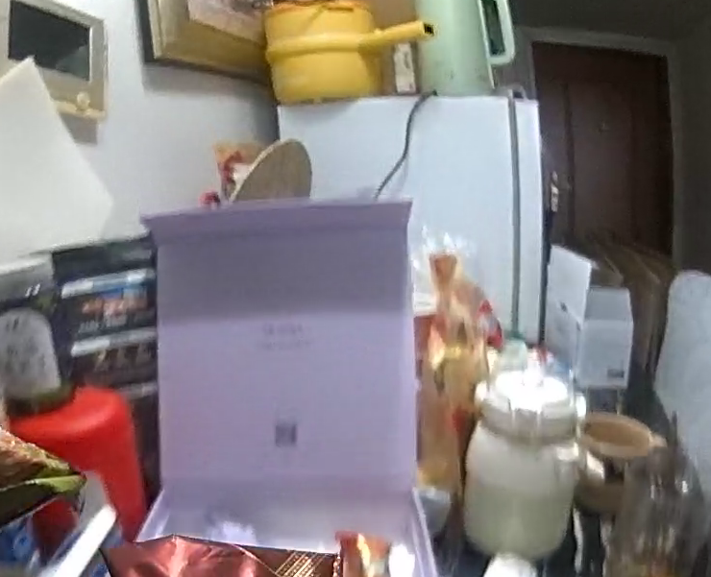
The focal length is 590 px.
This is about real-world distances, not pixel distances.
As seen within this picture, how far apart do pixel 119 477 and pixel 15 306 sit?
0.155 metres

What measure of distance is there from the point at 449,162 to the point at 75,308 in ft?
2.632

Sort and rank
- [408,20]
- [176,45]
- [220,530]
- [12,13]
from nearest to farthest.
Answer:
[220,530]
[12,13]
[176,45]
[408,20]

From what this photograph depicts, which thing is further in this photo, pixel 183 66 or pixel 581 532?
pixel 183 66

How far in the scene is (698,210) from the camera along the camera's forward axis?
127.66 inches

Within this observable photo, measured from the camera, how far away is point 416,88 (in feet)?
4.149

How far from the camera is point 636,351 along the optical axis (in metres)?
0.963

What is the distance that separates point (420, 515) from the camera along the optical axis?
438 mm

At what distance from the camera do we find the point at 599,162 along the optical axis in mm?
3662

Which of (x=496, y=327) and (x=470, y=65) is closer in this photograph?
(x=496, y=327)

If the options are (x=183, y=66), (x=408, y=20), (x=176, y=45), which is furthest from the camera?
(x=408, y=20)

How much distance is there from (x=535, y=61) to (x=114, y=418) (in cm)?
388.2

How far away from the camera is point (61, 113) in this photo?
680 mm

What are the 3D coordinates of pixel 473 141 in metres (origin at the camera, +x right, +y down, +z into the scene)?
(0.228, -0.286, 1.096)

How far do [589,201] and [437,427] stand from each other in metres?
3.625

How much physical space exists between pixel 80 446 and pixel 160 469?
0.350 ft

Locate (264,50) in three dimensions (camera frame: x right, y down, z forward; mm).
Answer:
(-164, -514, 1182)

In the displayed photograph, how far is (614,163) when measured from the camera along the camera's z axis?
362.9 centimetres

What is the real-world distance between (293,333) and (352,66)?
767 mm

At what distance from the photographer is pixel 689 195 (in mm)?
3364

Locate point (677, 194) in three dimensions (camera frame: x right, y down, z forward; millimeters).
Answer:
(2109, -741, 3464)

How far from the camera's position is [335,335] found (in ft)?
1.655

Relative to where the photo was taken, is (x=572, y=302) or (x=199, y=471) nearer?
(x=199, y=471)
